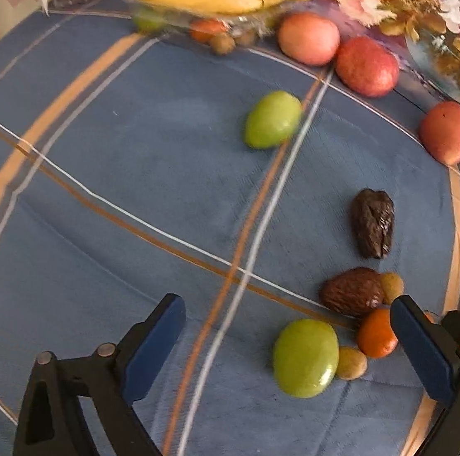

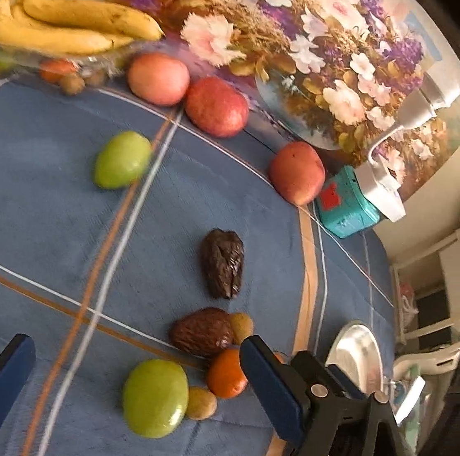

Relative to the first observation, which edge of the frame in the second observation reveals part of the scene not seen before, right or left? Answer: right
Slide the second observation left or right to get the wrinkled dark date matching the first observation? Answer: right
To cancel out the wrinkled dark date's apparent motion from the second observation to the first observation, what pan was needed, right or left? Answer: right
